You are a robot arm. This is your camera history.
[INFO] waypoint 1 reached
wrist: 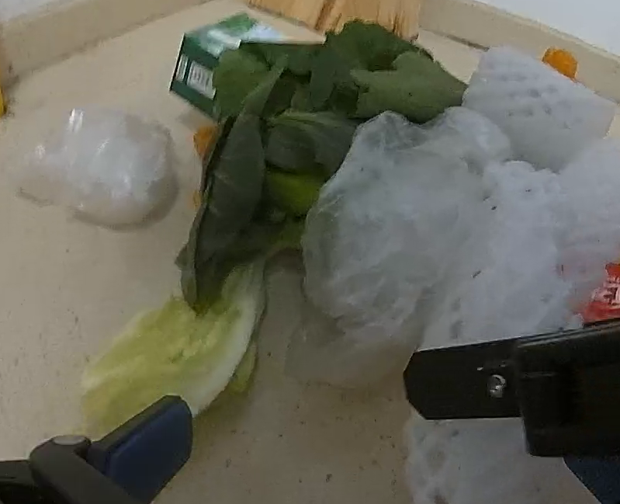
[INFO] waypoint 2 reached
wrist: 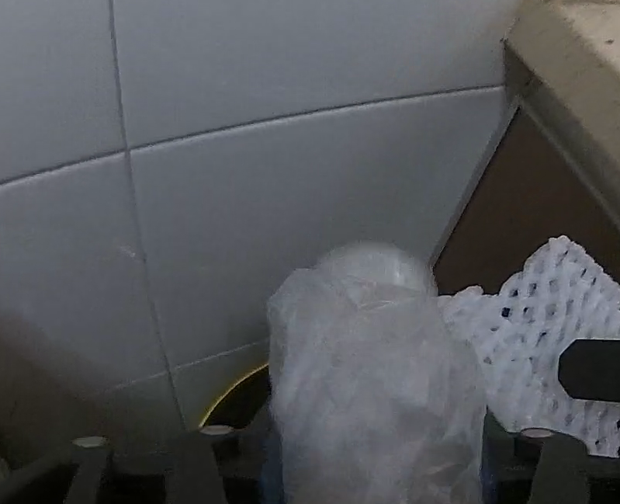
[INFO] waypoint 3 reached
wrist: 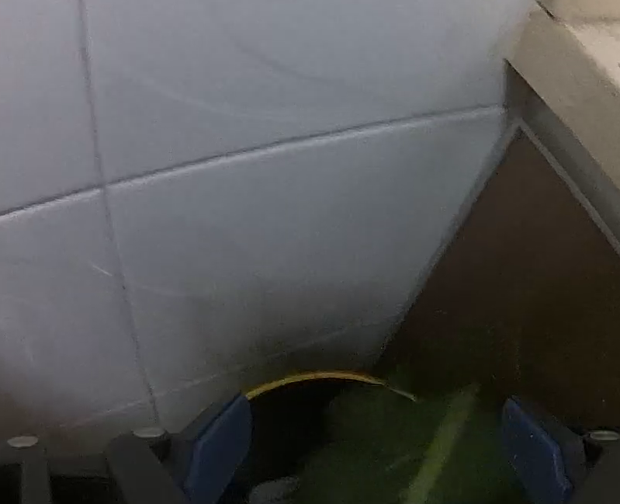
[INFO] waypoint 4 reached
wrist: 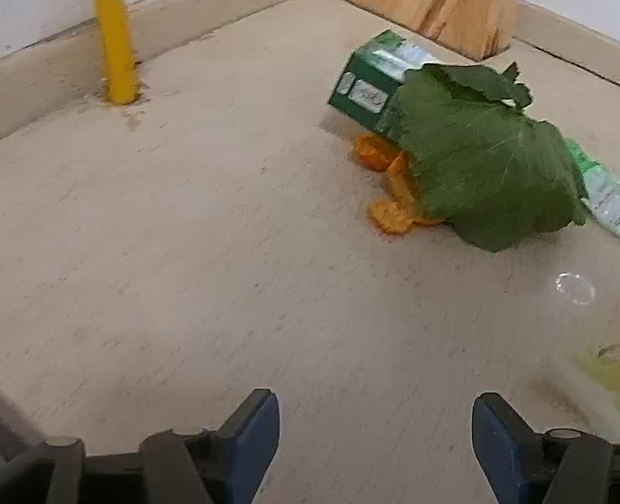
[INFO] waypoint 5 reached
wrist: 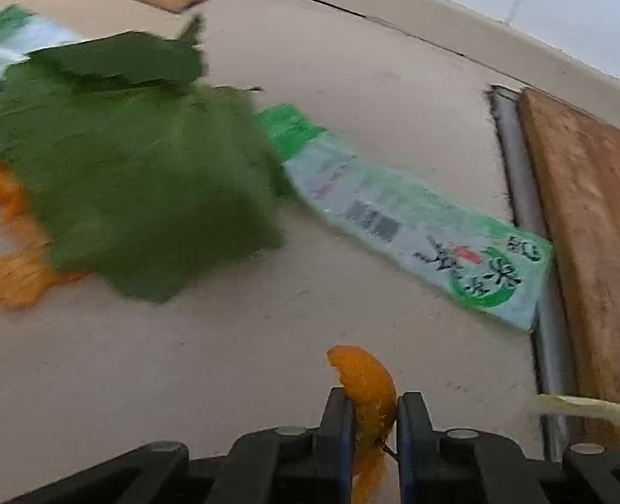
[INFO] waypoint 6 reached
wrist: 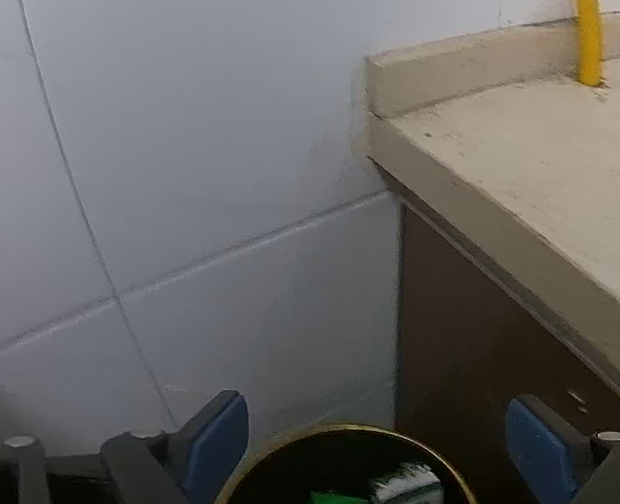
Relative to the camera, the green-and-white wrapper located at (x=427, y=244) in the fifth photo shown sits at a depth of 0.275 m.
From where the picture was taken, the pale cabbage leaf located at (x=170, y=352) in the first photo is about 0.192 m away.
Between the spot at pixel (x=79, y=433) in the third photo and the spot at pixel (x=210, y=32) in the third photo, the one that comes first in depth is the spot at pixel (x=210, y=32) in the third photo.
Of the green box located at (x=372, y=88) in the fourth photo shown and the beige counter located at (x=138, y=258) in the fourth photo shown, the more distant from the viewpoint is the green box.
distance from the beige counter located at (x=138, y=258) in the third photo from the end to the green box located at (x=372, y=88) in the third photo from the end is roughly 0.152 m
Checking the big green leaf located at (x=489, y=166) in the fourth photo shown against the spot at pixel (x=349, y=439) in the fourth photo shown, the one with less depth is the spot at pixel (x=349, y=439) in the fourth photo shown.
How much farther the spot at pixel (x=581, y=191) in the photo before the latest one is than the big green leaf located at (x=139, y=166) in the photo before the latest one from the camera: 0.130 m.
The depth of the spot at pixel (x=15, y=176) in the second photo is 0.236 m.
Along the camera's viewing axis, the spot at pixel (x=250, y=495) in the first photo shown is 0.177 m out.
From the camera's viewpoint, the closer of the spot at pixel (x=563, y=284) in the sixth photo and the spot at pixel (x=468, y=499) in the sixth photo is the spot at pixel (x=563, y=284) in the sixth photo.
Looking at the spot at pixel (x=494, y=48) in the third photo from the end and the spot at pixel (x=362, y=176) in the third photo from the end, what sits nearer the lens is the spot at pixel (x=362, y=176) in the third photo from the end.
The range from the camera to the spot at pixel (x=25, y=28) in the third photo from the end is 0.298 m.
